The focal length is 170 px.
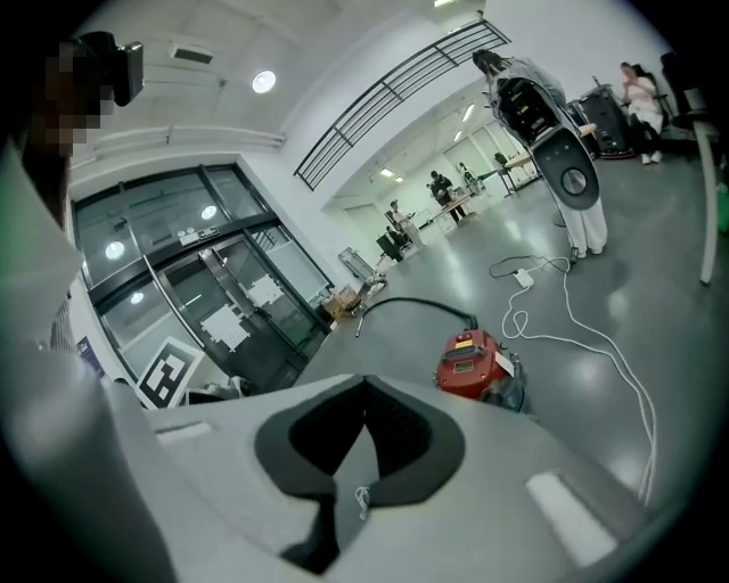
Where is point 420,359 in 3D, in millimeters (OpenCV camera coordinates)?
(416, 517, 1212)

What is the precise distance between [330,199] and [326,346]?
354.3 cm

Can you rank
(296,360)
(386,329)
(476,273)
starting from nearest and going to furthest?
(476,273) < (386,329) < (296,360)

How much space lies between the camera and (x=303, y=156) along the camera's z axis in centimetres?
363.0

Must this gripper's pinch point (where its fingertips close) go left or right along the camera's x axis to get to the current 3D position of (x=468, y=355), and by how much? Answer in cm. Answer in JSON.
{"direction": "right", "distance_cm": 34.4}

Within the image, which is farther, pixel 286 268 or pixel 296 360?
pixel 286 268

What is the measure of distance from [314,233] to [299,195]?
3.959 ft

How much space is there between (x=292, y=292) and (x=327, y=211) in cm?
261.2

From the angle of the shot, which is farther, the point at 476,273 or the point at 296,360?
the point at 296,360

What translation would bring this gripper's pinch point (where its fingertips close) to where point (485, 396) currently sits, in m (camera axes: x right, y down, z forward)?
(0.343, 0.244, 0.272)

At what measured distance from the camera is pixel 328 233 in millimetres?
3967

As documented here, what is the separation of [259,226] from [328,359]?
9.204ft

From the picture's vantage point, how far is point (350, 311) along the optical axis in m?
3.005

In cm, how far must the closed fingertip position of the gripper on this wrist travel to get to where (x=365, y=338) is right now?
205.5

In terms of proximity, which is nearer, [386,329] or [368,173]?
[386,329]

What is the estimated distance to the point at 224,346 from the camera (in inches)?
70.99

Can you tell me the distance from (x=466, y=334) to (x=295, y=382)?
2.497m

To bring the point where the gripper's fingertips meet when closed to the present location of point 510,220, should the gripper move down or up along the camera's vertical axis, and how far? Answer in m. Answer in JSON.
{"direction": "up", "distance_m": 1.074}

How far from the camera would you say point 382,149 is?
3252 mm

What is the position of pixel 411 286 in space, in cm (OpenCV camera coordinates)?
(68.1, -6.2, 248.6)

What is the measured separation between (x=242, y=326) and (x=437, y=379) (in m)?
2.524

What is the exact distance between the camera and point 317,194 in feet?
13.246

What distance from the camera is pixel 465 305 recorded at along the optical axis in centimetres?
133.9

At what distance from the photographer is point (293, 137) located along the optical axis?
343.1 cm

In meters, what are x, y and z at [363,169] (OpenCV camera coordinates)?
(-0.039, -2.954, 3.678)

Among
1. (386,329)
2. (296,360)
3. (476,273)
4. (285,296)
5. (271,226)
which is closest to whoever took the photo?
(476,273)

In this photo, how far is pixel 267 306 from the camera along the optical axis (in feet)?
8.139
